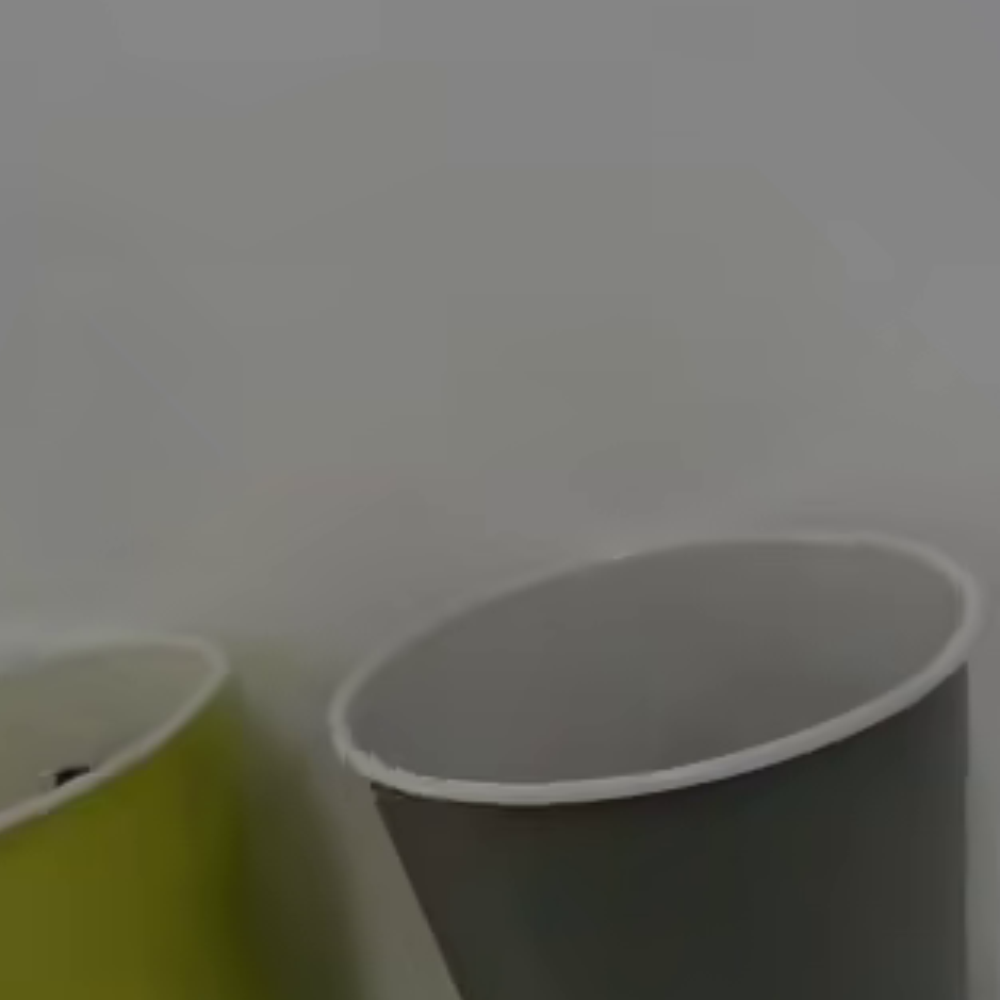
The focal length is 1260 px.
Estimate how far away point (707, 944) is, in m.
0.34
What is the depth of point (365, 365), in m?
0.48
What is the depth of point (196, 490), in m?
0.51
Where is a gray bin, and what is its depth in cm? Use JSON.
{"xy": [704, 889], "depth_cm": 33.1}
